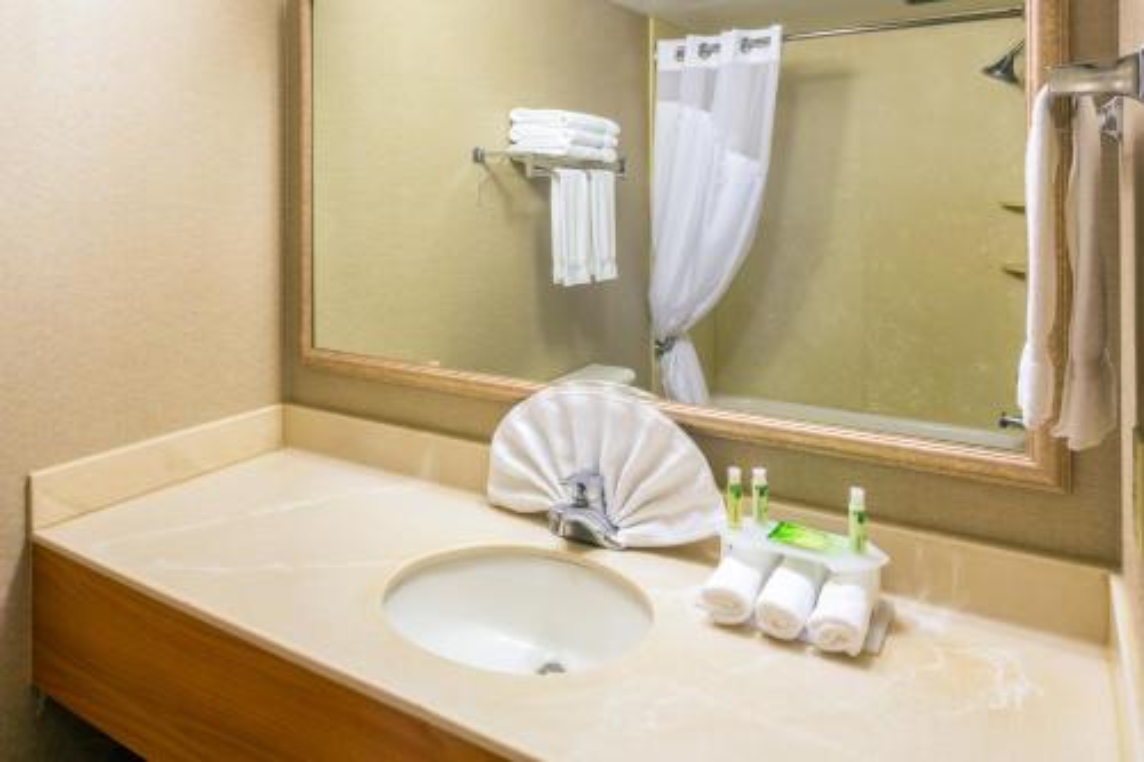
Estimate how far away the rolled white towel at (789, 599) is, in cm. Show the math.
Opposite edges: (807, 559), (774, 639)
Real size ≈ 10.5 cm
Apparent size = √((807 − 774)² + (639 − 559)²) = 87 px
Focal length ≈ 780 px
Distance from the camera = focal length × real size ÷ apparent size = 780 × 10.5 ÷ 87 = 94.1 cm
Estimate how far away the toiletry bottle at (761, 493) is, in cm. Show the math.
Opposite edges: (760, 466), (760, 526)
Real size ≈ 8.4 cm
Apparent size = 526 − 466 = 60 px
Distance from the camera = focal length × real size ÷ apparent size = 780 × 8.4 ÷ 60 = 109.2 cm
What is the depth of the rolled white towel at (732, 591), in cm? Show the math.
Opposite edges: (744, 562), (717, 624)
Real size ≈ 8.5 cm
Apparent size = √((744 − 717)² + (624 − 562)²) = 68 px
Distance from the camera = focal length × real size ÷ apparent size = 780 × 8.5 ÷ 68 = 97.5 cm
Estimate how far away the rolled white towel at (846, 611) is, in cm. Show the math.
Opposite edges: (854, 579), (829, 653)
Real size ≈ 9.2 cm
Apparent size = √((854 − 829)² + (653 − 579)²) = 78 px
Distance from the camera = focal length × real size ÷ apparent size = 780 × 9.2 ÷ 78 = 92.0 cm
